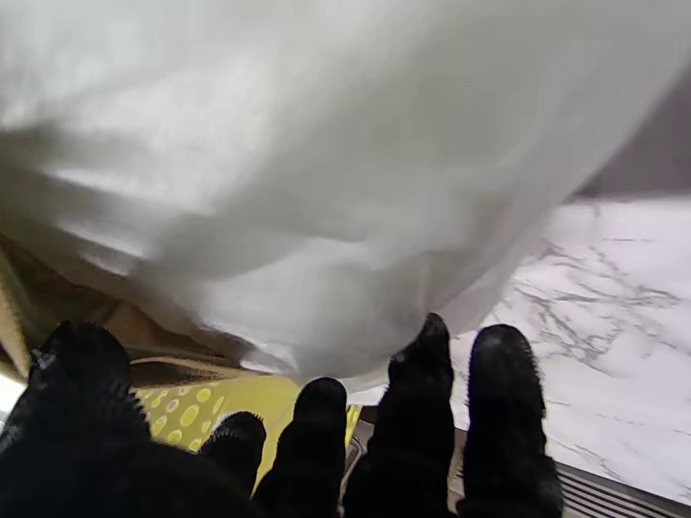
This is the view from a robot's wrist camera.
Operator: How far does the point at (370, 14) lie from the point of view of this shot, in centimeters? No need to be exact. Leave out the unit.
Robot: 8
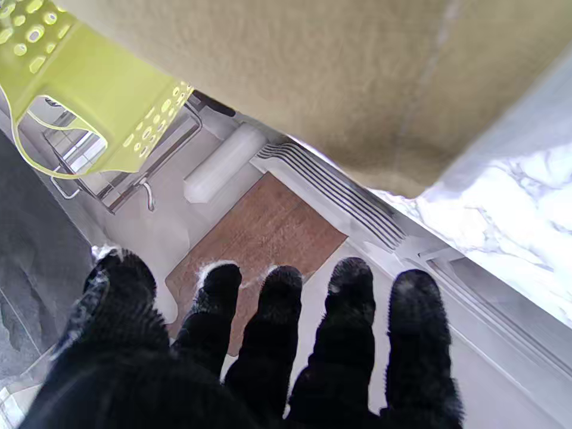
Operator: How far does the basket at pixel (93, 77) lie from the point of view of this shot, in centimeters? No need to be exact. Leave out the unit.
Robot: 27
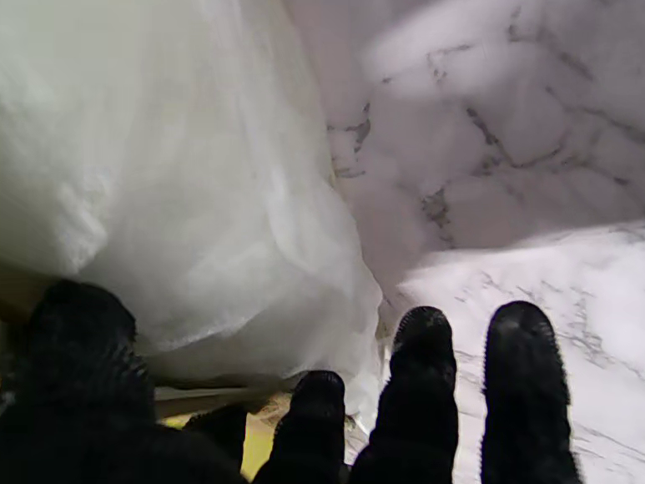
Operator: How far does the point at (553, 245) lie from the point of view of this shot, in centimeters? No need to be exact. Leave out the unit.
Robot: 16
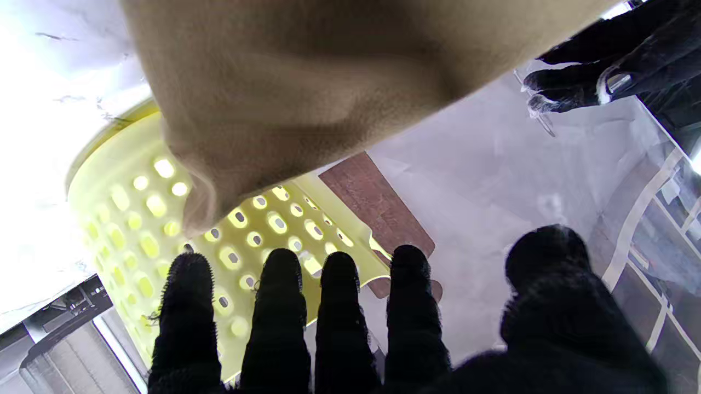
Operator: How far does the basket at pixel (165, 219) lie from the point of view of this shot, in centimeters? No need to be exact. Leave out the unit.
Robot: 18
